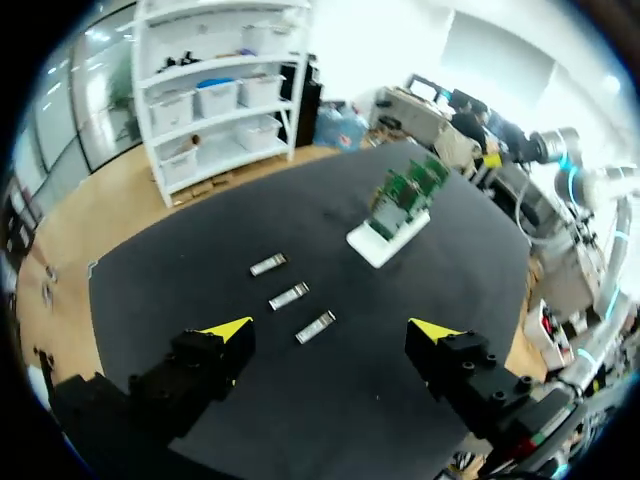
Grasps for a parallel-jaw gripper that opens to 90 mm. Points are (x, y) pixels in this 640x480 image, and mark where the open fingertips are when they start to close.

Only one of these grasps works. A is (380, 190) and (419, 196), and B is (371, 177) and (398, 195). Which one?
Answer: A

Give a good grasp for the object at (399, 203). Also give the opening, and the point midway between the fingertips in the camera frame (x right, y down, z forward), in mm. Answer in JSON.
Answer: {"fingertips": [[377, 180], [420, 207]], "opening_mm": 77, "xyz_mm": [103, -75, 295]}

